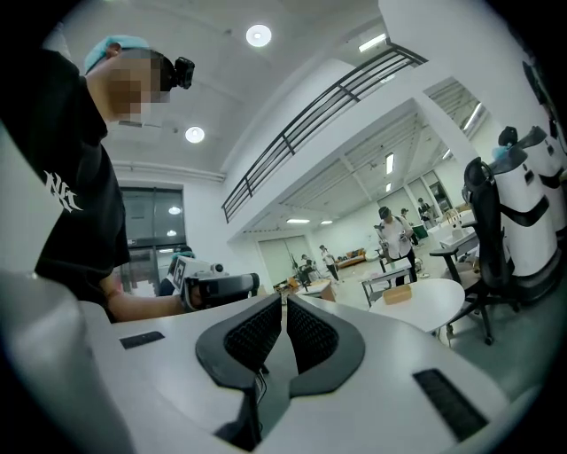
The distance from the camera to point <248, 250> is 457.1 cm.
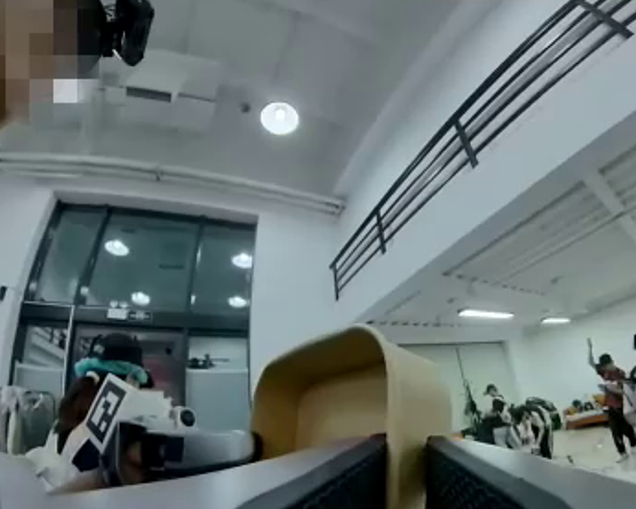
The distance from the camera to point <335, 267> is 477.6 cm.
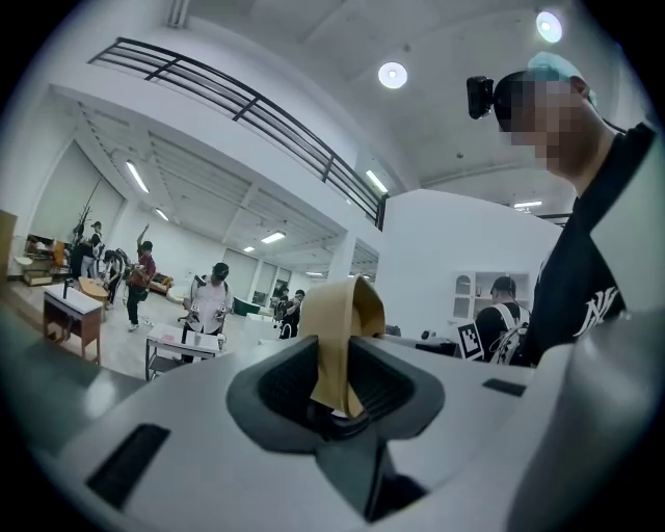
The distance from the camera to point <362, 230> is 266.5 cm.
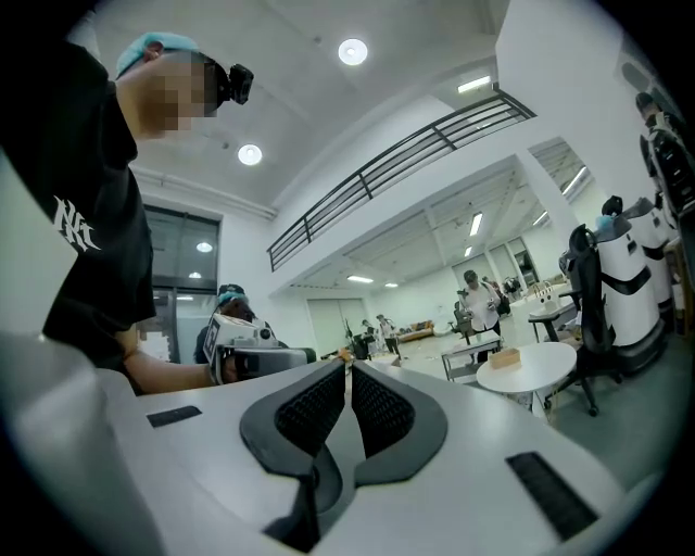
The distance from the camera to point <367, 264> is 439.7 cm.
